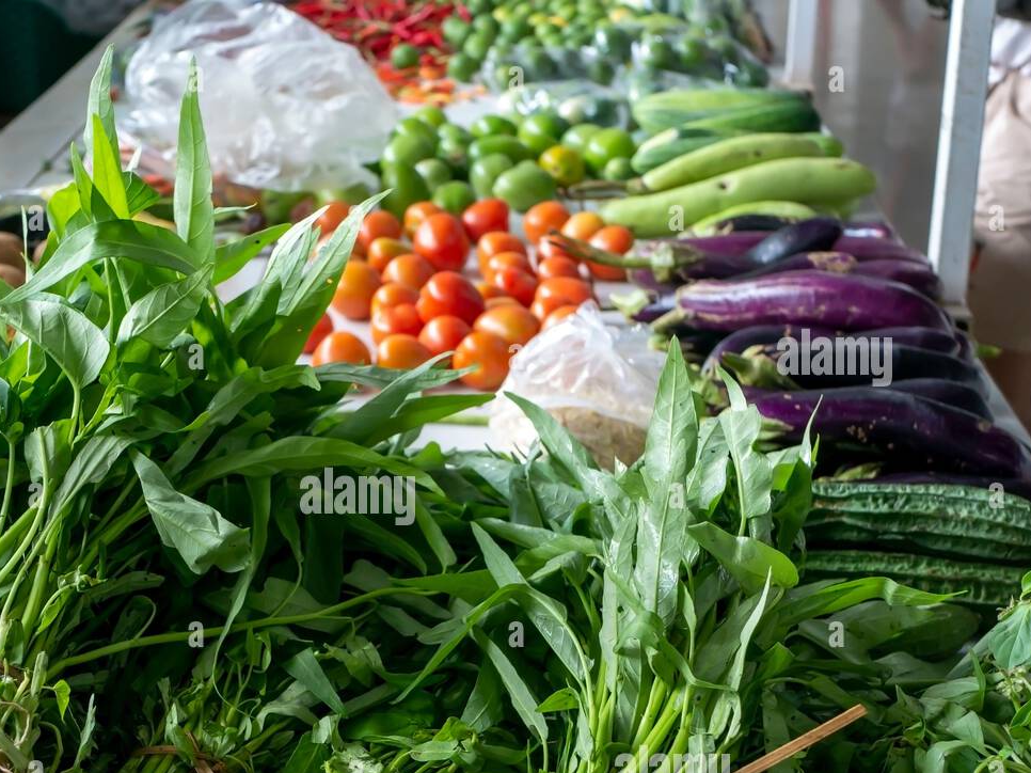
Q: Estimate how far from the lens the cucumber seen at (741, 191) is. In meters, please. No need to be exact. Answer in a sentence.
A: The range from the camera to the cucumber seen at (741, 191) is 1.9 m.
Q: From the camera, how far is the clear plastic bag seen at (584, 385) (meters)? No need to be exact. Answer in a sentence.
A: Along the camera's viewing axis, the clear plastic bag seen at (584, 385) is 1.5 m out.
Q: does the camera sit more than 3 m from the purple eggplant seen at (805, 302)
(Y/N)
A: N
Q: the pile of tomato vs pixel (773, 571), which is further away
Answer in a sentence.
A: Of the pair the pile of tomato and pixel (773, 571), the one farther out is the pile of tomato.
Q: distance between the cucumber seen at (741, 191) and the pile of tomato seen at (446, 286) (meters)? No need to be exact. Answer in a sentence.
A: The cucumber seen at (741, 191) and the pile of tomato seen at (446, 286) are 0.4 m apart.
Q: Is pixel (685, 440) nearer to the point the photo was taken from than pixel (834, 348)? (Y/N)
A: Y
Q: distance from camera to pixel (681, 764) (meters)? No need to be exact. Tell me briefly.
A: The distance between the lens and pixel (681, 764) is 1.0 m.
Q: What's the spatial distance between the purple eggplant seen at (805, 302) and the clear plastic bag seen at (584, 385) (meters)? No need to be exact. Answer in a sentence.
A: A string stretched from the purple eggplant seen at (805, 302) to the clear plastic bag seen at (584, 385) would measure 0.2 m.
